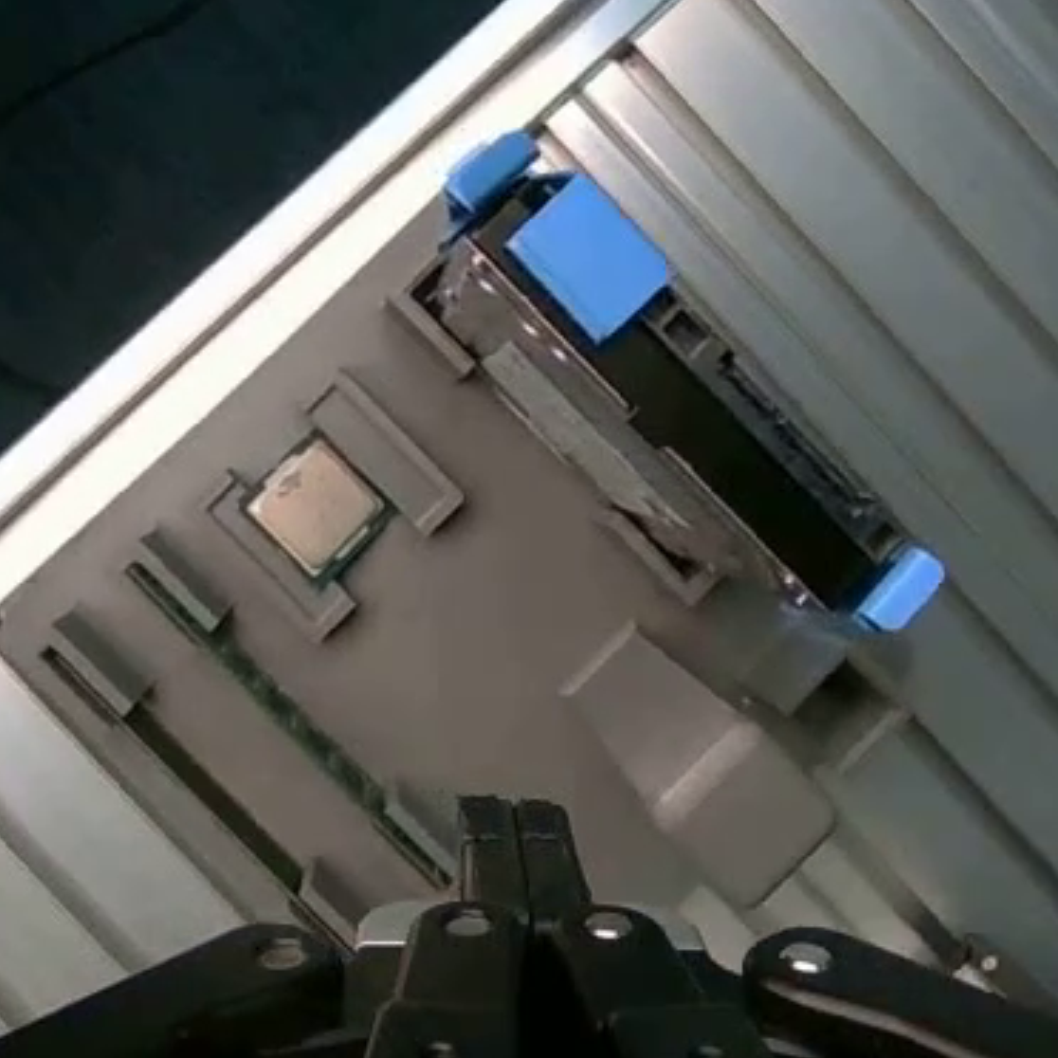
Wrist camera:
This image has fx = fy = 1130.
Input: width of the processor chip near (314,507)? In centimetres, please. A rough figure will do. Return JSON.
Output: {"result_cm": 4}
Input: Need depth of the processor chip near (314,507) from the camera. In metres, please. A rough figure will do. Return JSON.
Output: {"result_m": 0.35}
